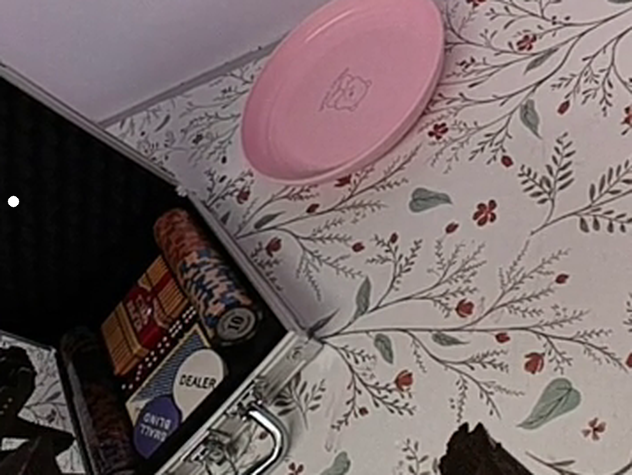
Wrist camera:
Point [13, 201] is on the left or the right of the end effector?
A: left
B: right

A

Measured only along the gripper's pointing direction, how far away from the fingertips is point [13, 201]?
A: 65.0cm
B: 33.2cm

B

